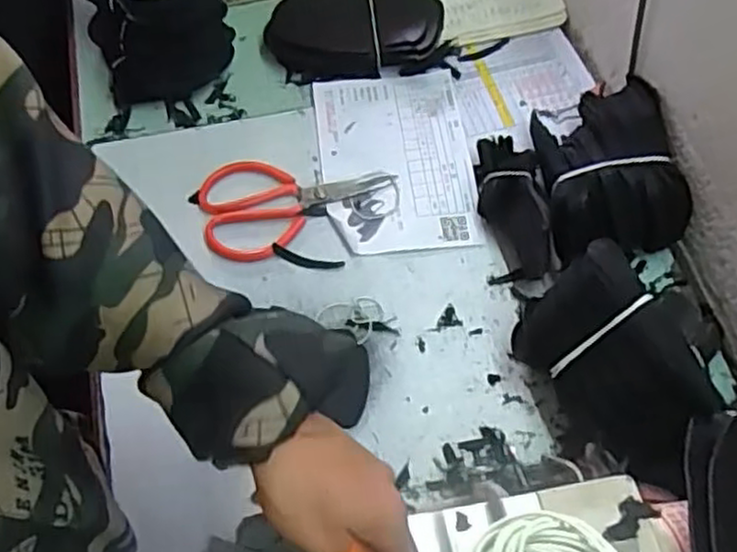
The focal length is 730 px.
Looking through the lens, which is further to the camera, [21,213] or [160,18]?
[160,18]

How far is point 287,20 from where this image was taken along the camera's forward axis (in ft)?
2.550

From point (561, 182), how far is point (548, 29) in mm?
242

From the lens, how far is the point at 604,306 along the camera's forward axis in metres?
0.562

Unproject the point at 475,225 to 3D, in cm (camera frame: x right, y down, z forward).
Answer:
(10.0, -4.8, 69.7)

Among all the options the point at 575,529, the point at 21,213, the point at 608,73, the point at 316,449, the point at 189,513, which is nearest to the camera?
the point at 575,529

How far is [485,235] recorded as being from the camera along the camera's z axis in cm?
69.5

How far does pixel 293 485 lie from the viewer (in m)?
0.358

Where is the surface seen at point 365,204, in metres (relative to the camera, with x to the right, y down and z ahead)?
(-0.004, -0.069, 0.700)

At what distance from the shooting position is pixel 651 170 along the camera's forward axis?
0.649 meters

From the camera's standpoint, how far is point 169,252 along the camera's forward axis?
36.6 cm

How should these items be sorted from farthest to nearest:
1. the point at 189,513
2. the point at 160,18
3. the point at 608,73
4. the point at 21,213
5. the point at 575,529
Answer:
the point at 608,73 > the point at 160,18 > the point at 189,513 > the point at 21,213 > the point at 575,529

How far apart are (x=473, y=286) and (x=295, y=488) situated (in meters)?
0.351

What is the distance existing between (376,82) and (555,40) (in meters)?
0.201

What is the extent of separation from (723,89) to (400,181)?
10.96 inches

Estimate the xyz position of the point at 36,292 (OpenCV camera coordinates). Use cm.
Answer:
(-16.4, 0.9, 34.5)

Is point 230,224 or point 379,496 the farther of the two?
point 230,224

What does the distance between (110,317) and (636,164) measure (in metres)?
0.481

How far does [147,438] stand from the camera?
60.3cm

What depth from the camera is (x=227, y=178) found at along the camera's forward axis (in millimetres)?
701

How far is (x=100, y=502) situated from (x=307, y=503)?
13.0cm

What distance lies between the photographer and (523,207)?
0.677 meters

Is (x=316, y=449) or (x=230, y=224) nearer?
(x=316, y=449)
